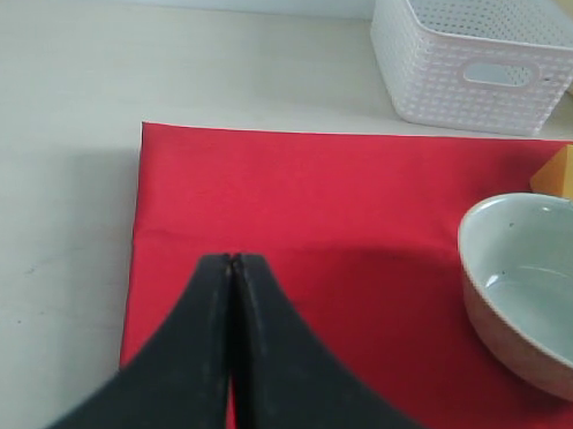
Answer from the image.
* **left/right shift for the bowl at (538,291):** Right 17.5 centimeters
* **tool tip to the cloth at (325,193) along axis:** 24.8 centimeters
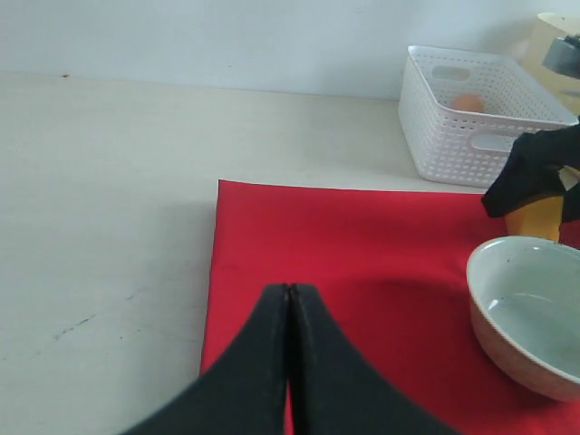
* **left/right shift for the bowl at (530,313):** Right 17.4 centimeters
* **tool tip to the bowl at (530,313) along axis:** 17.6 centimeters
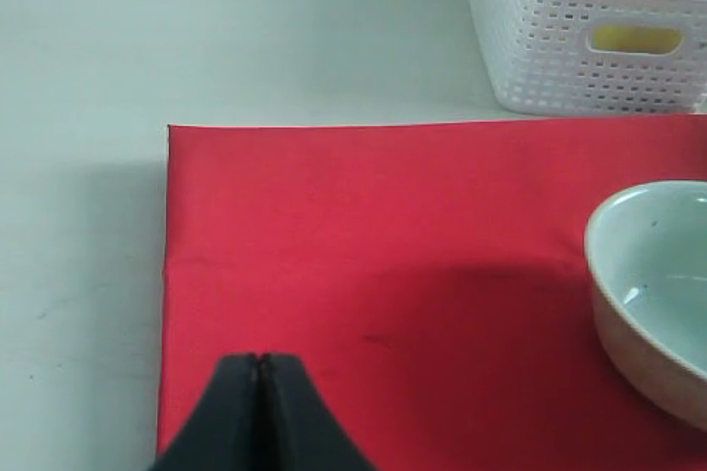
* **left/right shift for the red cloth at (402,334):** Right 6.3 centimeters
* **tool tip to the red cloth along axis:** 17.3 centimeters
